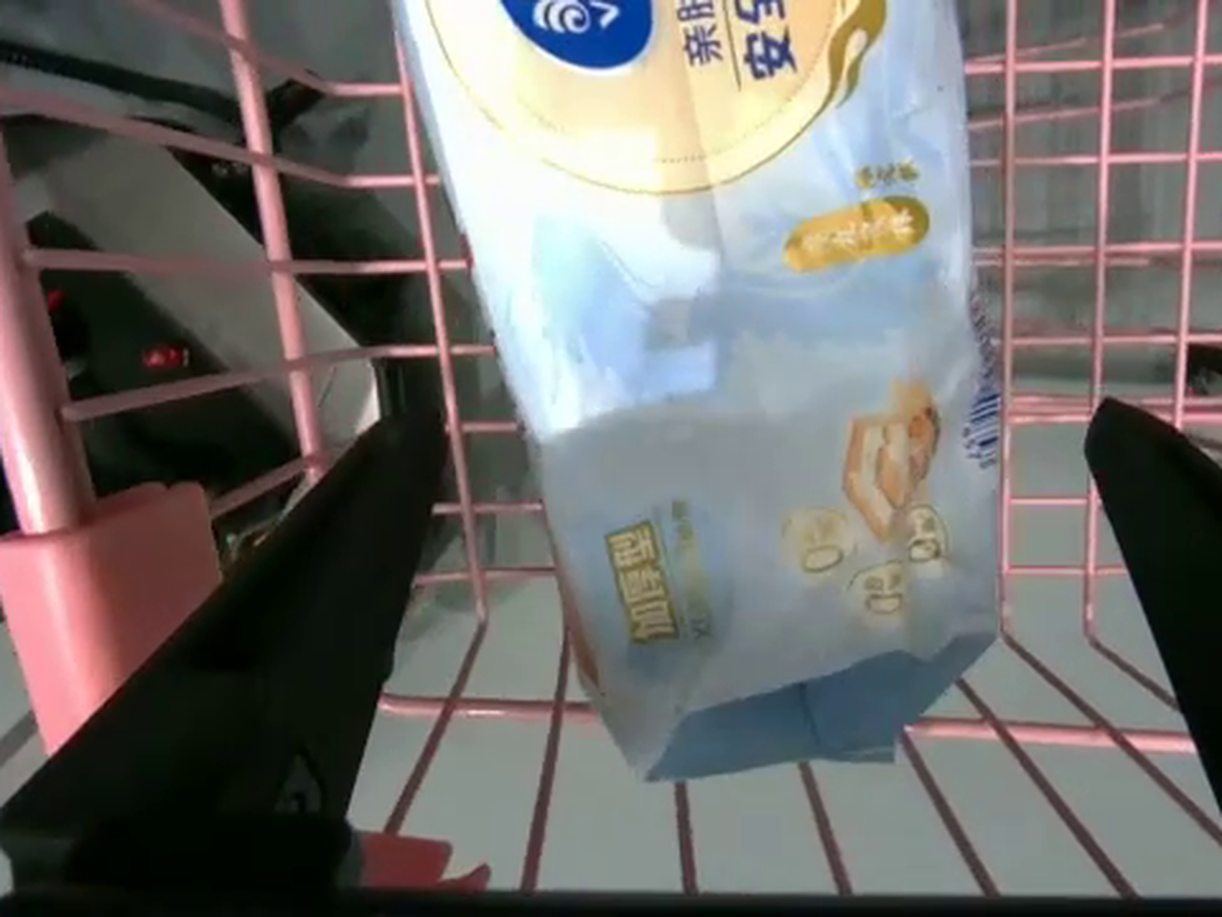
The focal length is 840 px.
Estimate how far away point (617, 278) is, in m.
0.120
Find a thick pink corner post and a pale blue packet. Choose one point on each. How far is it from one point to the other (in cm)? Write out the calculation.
Thick pink corner post: at (42, 436), depth ~ 12.3 cm
Pale blue packet: at (726, 510), depth ~ 12.5 cm
Difference in the image plane ~ 10.0 cm
Depth difference = 12.5 - 12.3 = 0.2 cm
Total distance = sqrt(difference in the image plane**2 + depth difference**2) = sqrt(10.0**2 + 0.2**2) = 10.0 cm
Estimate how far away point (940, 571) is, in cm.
13.1
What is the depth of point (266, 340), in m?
0.627
